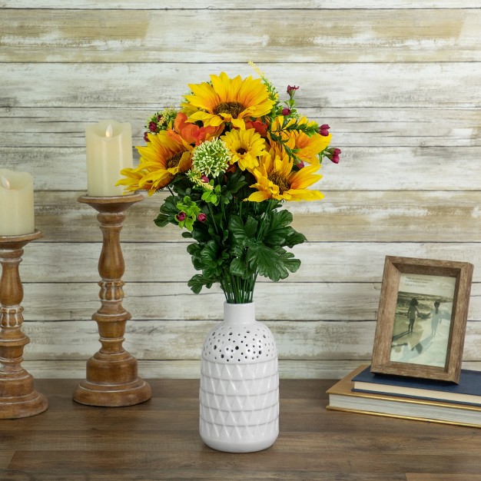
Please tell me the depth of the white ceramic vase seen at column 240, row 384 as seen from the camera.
Close to 166.5cm.

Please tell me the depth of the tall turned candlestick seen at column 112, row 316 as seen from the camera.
Close to 187.0cm.

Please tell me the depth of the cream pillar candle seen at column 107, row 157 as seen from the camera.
Close to 183.1cm.

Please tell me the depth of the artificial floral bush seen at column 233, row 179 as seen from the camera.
Close to 162.0cm.

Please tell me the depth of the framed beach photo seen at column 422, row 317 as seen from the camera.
Close to 188.1cm.

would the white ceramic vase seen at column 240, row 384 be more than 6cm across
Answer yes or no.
Yes

